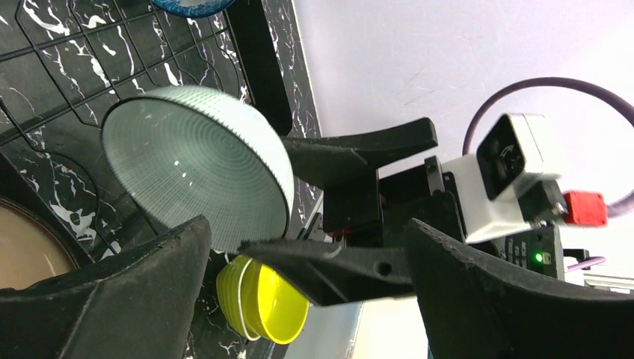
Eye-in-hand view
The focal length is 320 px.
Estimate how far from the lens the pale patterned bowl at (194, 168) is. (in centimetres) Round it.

19 centimetres.

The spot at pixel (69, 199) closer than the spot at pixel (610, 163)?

Yes.

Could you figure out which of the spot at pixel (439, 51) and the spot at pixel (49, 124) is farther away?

The spot at pixel (439, 51).

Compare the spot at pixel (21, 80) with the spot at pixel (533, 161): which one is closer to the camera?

The spot at pixel (533, 161).

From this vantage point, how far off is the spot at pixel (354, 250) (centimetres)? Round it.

18 centimetres.

